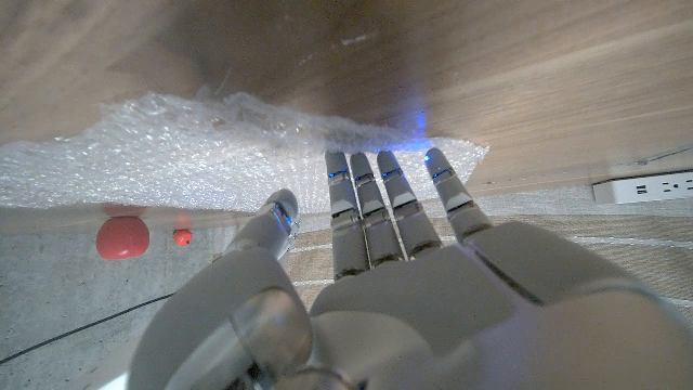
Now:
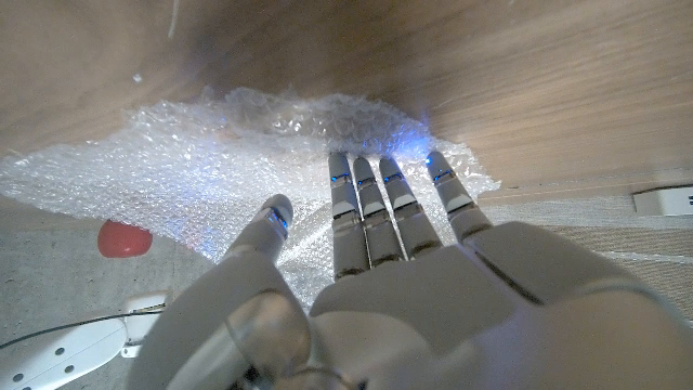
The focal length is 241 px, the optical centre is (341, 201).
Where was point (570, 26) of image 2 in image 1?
[510, 80]
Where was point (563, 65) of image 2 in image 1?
[511, 100]
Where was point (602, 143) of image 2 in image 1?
[554, 148]
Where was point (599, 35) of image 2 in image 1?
[532, 84]
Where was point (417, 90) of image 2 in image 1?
[404, 117]
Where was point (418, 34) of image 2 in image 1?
[405, 85]
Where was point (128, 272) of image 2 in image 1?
[119, 273]
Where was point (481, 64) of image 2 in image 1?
[451, 101]
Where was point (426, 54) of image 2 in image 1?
[410, 96]
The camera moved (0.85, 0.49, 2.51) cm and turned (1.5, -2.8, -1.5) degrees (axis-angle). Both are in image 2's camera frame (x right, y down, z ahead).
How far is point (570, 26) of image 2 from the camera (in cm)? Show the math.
Same point in image 1: (510, 80)
Lens distortion: small, but non-square pixels can throw off triangulation
Depth ≈ 6.6 cm
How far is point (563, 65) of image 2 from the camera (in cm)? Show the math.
Same point in image 1: (511, 100)
Lens distortion: small, but non-square pixels can throw off triangulation
Depth ≈ 8.1 cm
